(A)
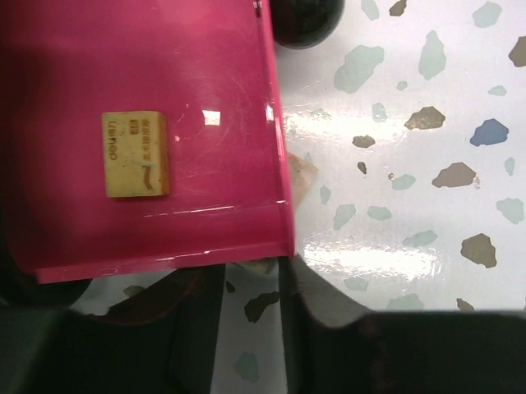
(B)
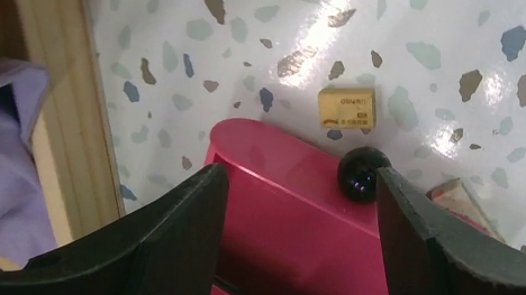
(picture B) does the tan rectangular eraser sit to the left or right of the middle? right
